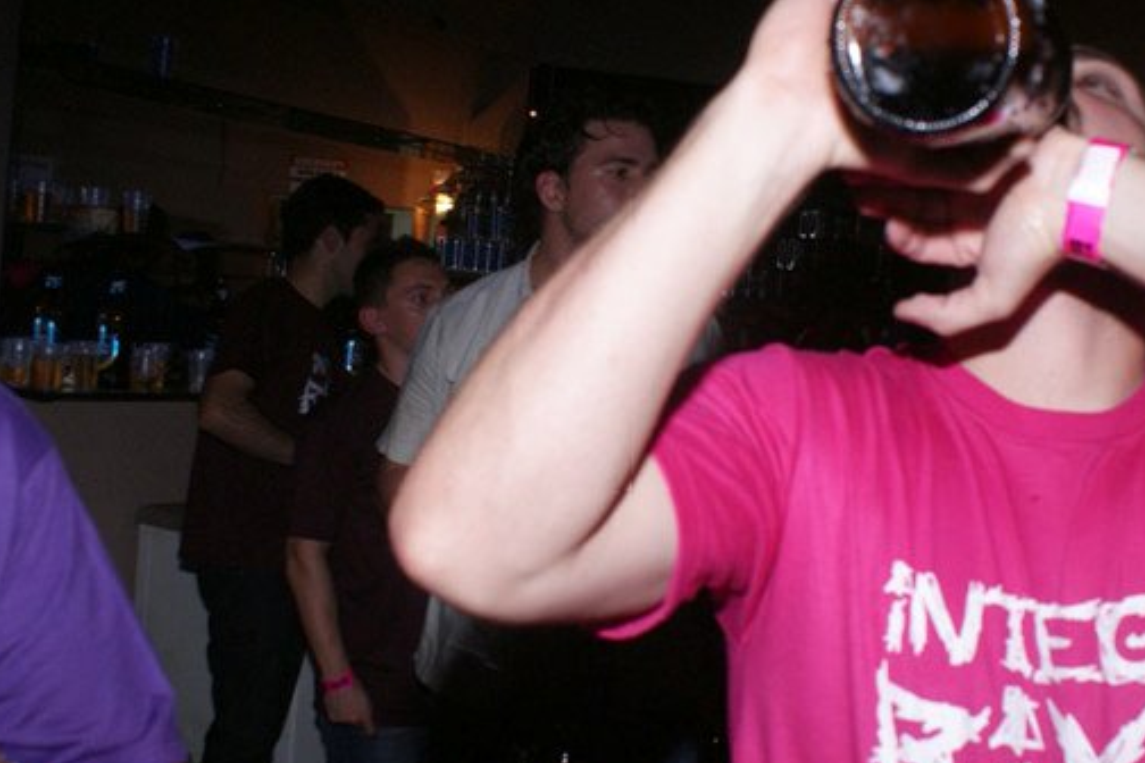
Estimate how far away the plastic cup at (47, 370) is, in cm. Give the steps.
Edge pixels: (48, 341), (45, 393)
True span ≈ 11.4 cm
Span in the image = √((48 − 45)² + (393 − 341)²) = 52 px
Focal length ≈ 1350 px
Depth = focal length × true span / span in the image = 1350 × 11.4 / 52 = 296.0 cm
